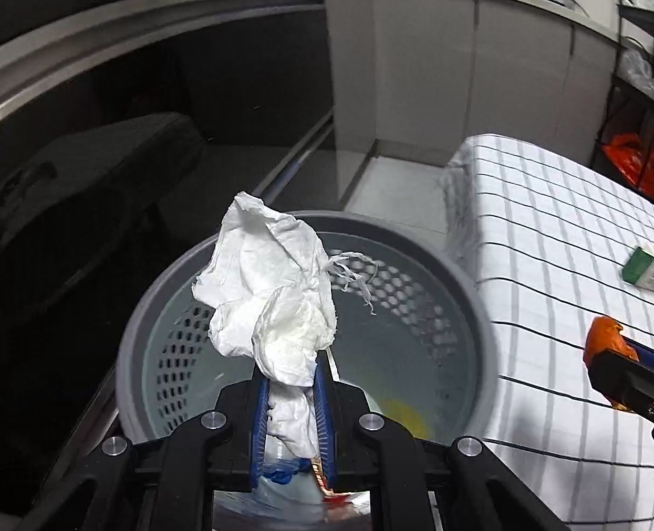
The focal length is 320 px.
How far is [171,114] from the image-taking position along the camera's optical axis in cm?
26.8

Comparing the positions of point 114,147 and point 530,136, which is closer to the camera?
point 114,147

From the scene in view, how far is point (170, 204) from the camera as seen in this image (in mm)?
305

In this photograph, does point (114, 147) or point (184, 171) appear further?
point (184, 171)

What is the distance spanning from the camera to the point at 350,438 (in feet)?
0.242

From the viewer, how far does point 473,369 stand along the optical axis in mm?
197

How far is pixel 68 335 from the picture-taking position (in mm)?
207

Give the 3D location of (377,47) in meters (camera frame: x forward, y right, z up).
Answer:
(0.964, 0.205, 0.787)

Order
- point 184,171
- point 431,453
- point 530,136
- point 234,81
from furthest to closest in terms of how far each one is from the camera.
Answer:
1. point 530,136
2. point 234,81
3. point 184,171
4. point 431,453

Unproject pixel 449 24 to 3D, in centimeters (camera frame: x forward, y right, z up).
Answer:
(81.0, 44.0, 81.3)

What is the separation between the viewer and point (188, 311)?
0.266 meters

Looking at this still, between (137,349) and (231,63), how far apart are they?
33.7cm

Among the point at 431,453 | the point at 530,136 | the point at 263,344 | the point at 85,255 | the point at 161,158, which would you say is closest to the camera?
the point at 431,453

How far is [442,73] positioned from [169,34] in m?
1.037

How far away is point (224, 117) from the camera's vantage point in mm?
347

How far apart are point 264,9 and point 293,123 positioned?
219mm

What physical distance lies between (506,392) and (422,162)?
3.975 feet

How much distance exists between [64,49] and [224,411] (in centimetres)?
26.4

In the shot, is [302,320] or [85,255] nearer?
[302,320]

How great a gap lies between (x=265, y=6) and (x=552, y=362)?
0.535 metres

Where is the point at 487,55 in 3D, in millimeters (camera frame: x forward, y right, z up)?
(835, 573, 721)

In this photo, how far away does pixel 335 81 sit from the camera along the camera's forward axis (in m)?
0.671

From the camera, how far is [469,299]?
0.713 feet
